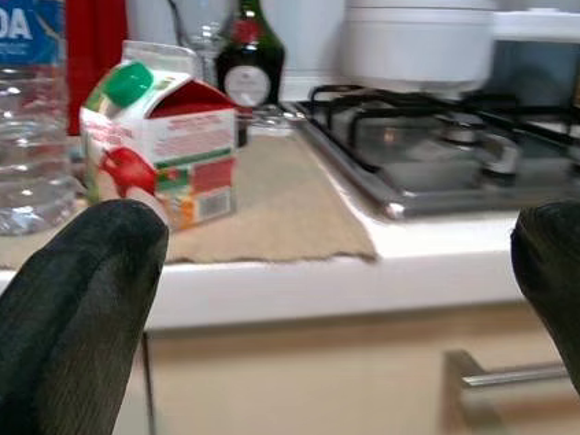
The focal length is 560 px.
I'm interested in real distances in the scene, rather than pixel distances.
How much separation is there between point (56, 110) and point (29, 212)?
0.06 metres

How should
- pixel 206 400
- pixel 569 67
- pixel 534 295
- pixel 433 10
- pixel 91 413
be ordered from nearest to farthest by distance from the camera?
pixel 91 413
pixel 534 295
pixel 206 400
pixel 433 10
pixel 569 67

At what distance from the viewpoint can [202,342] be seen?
0.33m

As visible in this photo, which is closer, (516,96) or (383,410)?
(383,410)

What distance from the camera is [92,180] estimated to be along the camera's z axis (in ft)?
1.12

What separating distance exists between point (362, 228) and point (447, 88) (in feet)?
1.19

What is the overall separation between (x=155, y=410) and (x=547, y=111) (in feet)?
2.07

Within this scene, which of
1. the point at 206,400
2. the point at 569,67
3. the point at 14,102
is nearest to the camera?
the point at 14,102

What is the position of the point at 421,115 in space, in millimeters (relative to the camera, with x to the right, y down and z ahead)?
(157, -122, 648)

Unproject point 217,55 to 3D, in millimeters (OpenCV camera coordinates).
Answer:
(-93, -207, 688)

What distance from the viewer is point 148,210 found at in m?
0.10

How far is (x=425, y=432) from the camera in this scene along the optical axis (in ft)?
1.26

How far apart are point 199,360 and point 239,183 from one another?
0.515 feet

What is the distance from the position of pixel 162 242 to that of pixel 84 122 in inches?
10.50

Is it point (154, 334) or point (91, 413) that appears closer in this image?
point (91, 413)

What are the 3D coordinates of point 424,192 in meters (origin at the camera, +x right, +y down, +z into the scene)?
(0.092, -0.017, 0.375)

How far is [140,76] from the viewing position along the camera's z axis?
0.32 metres

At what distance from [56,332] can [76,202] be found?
323mm

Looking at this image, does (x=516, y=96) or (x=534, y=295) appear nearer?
(x=534, y=295)

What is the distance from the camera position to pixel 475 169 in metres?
0.42

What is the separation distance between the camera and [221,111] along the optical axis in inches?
13.36

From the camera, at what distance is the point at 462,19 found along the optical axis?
23.83 inches

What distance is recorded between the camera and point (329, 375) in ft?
1.17
